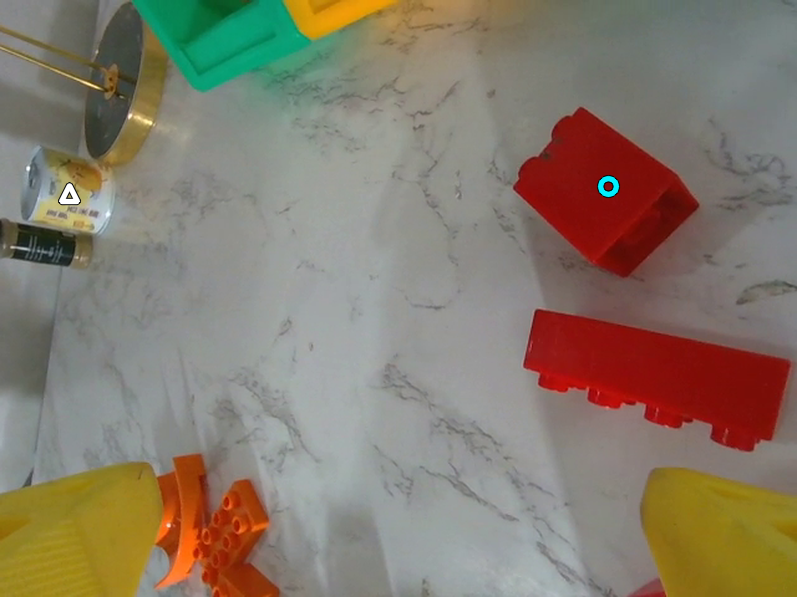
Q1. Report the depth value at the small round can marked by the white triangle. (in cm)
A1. 46.3 centimetres

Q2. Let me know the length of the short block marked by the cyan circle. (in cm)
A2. 4.8 centimetres

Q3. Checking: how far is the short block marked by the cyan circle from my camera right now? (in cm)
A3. 14.0 centimetres

